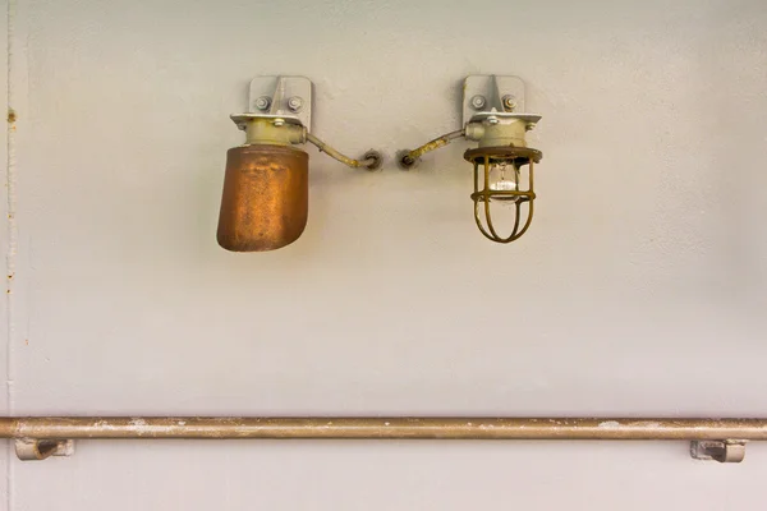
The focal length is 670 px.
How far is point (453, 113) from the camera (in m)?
1.261
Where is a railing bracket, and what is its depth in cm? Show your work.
Position in the image: (42, 449)
Endpoints: (15, 449), (73, 447)
Apparent size = √((73 - 15)² + (449 - 447)²) = 58 px
Physical size ≈ 10.4 cm
Distance from the camera = focal length · physical size / apparent size = 670 · 10.4 / 58 = 120.1 cm
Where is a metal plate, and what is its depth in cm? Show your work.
Position in the image: (491, 96)
Endpoints: (463, 101), (523, 91)
Apparent size = √((523 - 463)² + (101 - 91)²) = 61 px
Physical size ≈ 11.3 cm
Distance from the camera = focal length · physical size / apparent size = 670 · 11.3 / 61 = 124.1 cm
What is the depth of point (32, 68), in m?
1.259
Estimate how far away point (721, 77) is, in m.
1.257
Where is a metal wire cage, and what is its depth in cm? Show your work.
Position in the image: (503, 193)
Endpoints: (503, 147), (503, 242)
Apparent size = 242 - 147 = 95 px
Physical size ≈ 16.2 cm
Distance from the camera = focal length · physical size / apparent size = 670 · 16.2 / 95 = 114.3 cm
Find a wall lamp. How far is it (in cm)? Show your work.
Position in the image: (272, 167)
Endpoints: (251, 251), (297, 77)
Apparent size = √((297 - 251)² + (251 - 77)²) = 180 px
Physical size ≈ 30.2 cm
Distance from the camera = focal length · physical size / apparent size = 670 · 30.2 / 180 = 112.4 cm
